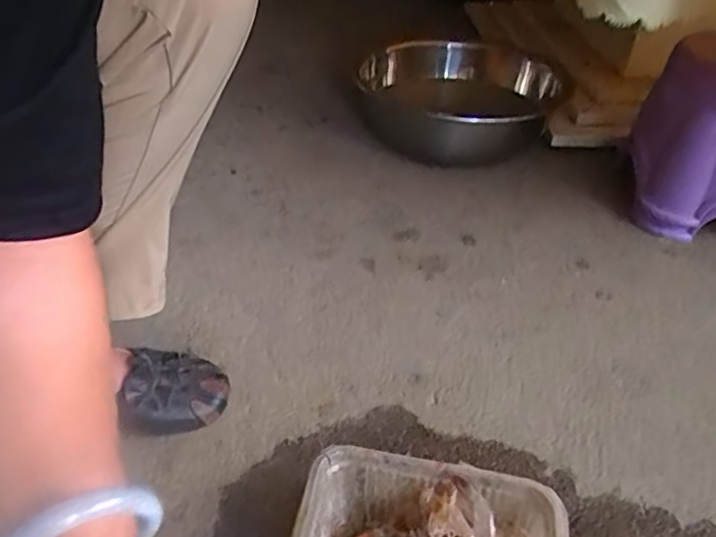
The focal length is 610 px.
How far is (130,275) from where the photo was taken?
472 millimetres

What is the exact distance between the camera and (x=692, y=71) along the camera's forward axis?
0.846 metres

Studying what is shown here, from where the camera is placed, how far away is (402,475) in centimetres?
48.5

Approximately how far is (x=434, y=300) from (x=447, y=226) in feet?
0.576

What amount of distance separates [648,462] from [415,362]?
0.786 feet

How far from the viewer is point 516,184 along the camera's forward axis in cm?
99.3

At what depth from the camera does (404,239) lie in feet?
2.697

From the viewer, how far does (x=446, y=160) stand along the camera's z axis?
41.03 inches

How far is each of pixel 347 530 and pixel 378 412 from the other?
12.8 centimetres

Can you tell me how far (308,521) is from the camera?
0.441 metres

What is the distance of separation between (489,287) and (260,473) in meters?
0.376

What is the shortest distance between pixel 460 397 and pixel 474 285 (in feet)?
0.604

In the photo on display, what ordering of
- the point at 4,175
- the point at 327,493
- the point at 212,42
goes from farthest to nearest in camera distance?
the point at 327,493 → the point at 212,42 → the point at 4,175

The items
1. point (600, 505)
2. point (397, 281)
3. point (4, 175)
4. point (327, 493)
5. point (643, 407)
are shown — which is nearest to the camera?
point (4, 175)

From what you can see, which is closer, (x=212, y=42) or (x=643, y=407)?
(x=212, y=42)

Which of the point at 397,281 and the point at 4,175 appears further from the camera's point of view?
the point at 397,281

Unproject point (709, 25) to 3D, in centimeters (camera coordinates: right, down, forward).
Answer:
(40.2, -27.8, 69.5)

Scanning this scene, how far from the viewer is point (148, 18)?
335 millimetres

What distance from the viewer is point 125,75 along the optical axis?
13.92 inches

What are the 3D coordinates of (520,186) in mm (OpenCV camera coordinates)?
(267, -135, 996)

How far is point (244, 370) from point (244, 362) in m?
0.012

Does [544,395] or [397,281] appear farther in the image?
[397,281]

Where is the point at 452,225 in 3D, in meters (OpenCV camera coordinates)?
(0.137, -0.062, 0.883)
